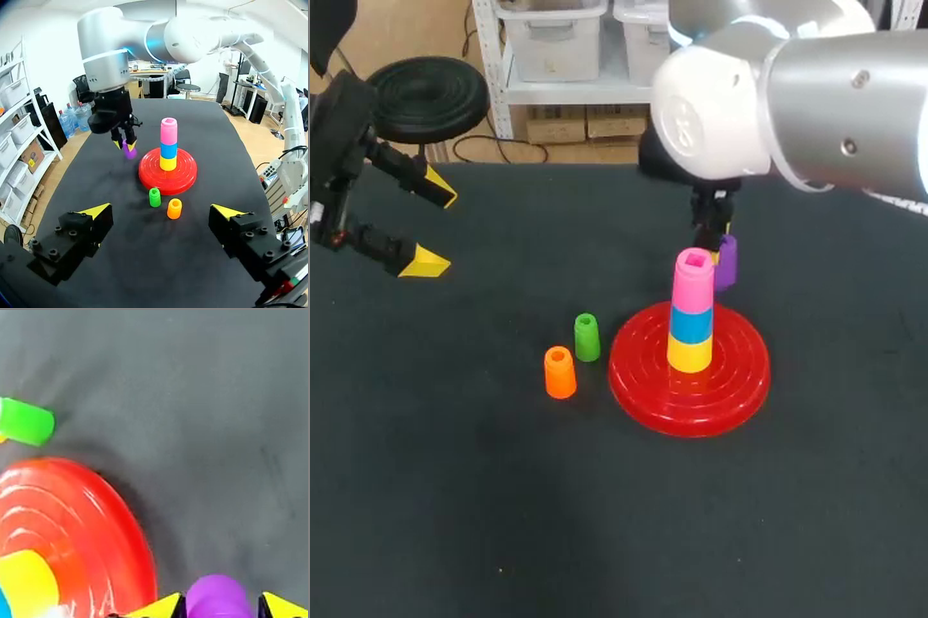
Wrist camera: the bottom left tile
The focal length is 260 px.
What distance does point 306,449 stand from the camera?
137 millimetres

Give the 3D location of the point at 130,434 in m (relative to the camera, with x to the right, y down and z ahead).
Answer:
(-0.016, -0.020, 0.172)

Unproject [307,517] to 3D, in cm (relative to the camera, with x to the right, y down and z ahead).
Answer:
(9.1, 3.1, 13.3)

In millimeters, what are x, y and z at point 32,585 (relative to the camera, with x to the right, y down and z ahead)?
(-82, 69, 137)

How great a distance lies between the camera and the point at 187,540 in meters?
0.15

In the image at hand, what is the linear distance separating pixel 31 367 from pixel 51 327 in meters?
0.04

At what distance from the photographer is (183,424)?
0.16 metres

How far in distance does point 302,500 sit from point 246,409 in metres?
0.07

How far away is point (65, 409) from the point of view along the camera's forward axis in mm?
191

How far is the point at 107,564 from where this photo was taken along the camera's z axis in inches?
5.69

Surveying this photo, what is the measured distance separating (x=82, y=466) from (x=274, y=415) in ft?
0.43

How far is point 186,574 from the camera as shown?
0.499 ft

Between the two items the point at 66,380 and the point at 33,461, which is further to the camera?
the point at 66,380

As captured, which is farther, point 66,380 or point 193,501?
point 66,380

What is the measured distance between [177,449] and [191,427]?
16 mm

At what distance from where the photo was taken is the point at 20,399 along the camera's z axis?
0.21 m

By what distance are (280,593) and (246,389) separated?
0.13 meters

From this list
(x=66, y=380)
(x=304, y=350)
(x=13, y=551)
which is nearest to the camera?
(x=304, y=350)

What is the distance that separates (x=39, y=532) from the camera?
16.0 cm

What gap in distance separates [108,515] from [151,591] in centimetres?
5.5

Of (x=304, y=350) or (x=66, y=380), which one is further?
(x=66, y=380)

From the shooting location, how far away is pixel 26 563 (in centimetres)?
14.6

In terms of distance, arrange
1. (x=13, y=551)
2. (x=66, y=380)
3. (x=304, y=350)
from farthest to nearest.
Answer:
(x=66, y=380) → (x=13, y=551) → (x=304, y=350)
